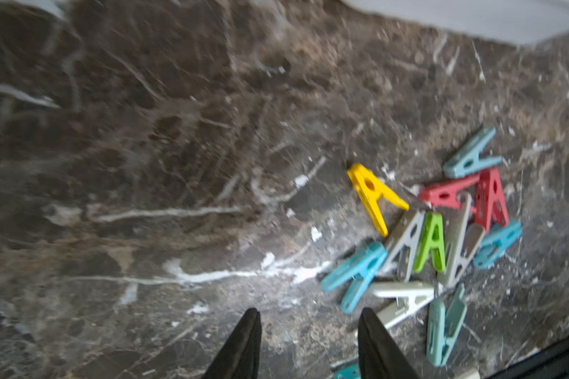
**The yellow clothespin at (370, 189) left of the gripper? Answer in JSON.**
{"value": false}

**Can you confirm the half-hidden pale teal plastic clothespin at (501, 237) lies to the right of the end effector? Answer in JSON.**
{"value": true}

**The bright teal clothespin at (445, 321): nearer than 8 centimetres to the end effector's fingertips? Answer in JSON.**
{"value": false}

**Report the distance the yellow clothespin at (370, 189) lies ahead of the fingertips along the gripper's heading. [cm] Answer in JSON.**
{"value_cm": 8.8}

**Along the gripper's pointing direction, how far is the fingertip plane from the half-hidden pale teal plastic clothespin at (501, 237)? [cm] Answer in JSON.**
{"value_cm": 10.5}

